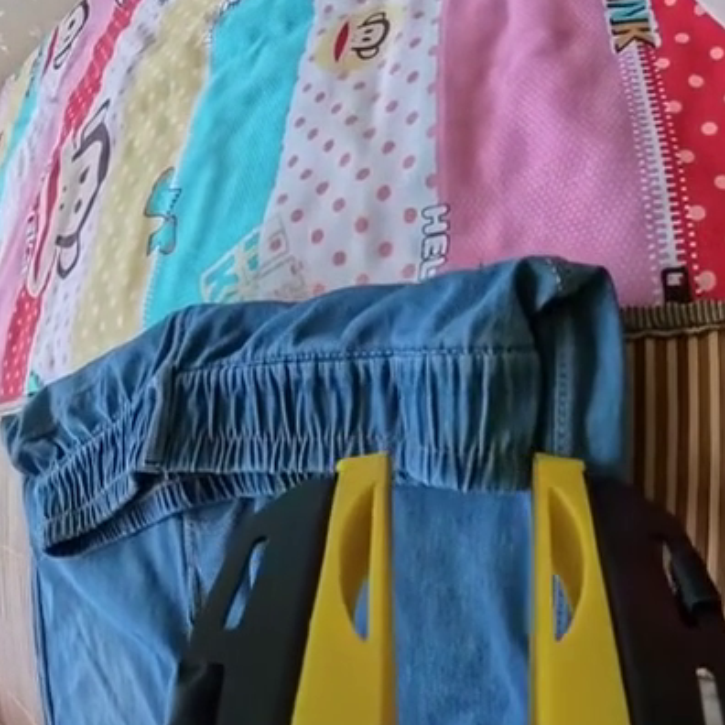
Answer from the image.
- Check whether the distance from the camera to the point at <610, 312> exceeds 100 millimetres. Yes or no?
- yes
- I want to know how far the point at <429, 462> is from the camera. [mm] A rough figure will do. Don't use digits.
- one hundred eighty-seven millimetres
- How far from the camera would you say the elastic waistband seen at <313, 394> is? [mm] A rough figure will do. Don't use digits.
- two hundred twenty-two millimetres
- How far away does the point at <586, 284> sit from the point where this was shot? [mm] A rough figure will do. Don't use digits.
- one hundred seventy-six millimetres
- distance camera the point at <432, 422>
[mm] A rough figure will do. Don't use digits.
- one hundred eighty-seven millimetres
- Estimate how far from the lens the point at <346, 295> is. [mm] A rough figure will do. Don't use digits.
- two hundred thirty-nine millimetres
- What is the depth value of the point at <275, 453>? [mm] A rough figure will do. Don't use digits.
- two hundred thirty-six millimetres
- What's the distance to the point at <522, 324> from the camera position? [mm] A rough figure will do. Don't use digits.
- one hundred seventy-six millimetres
